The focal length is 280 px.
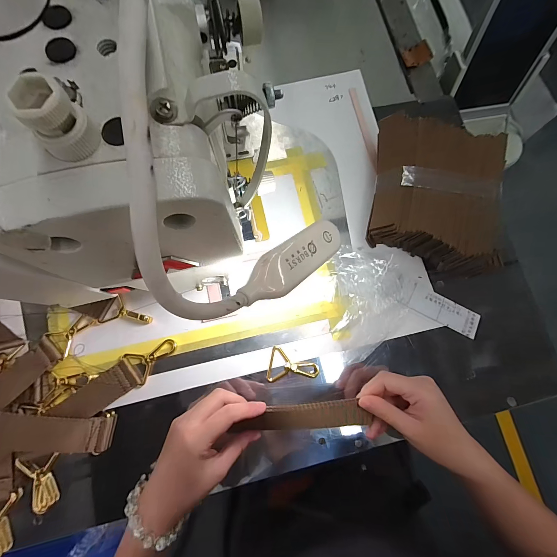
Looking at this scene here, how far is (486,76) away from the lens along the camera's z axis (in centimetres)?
50.0

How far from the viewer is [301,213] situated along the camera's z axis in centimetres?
38.2

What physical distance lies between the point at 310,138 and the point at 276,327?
28.0 centimetres

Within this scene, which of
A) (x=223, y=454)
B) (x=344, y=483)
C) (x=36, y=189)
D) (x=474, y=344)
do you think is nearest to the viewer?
(x=36, y=189)

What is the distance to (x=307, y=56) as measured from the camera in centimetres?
45.4

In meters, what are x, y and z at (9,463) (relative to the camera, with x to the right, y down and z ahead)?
(-0.298, 0.205, 0.308)

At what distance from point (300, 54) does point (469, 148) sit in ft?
1.01

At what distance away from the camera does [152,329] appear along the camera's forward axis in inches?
13.58

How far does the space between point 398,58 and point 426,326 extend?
17.02 inches

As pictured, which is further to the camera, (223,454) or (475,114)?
(475,114)

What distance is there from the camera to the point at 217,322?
13.76 inches

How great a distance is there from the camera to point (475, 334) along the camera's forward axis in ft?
1.16

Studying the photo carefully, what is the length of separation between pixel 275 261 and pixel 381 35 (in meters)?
0.51

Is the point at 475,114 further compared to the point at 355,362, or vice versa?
the point at 475,114

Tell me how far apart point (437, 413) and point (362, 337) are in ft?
0.36

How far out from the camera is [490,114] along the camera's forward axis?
534 millimetres

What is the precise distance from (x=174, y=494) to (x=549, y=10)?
0.79 meters

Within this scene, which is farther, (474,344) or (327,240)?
(474,344)

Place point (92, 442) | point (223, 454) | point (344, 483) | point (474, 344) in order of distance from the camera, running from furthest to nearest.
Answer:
point (344, 483)
point (474, 344)
point (92, 442)
point (223, 454)

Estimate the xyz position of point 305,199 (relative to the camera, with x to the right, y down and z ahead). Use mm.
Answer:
(37, -110, 388)

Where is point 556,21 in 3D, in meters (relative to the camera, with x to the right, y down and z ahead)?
(0.416, -0.385, 0.417)

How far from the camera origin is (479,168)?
12.87 inches

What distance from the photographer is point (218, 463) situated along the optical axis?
27.1cm
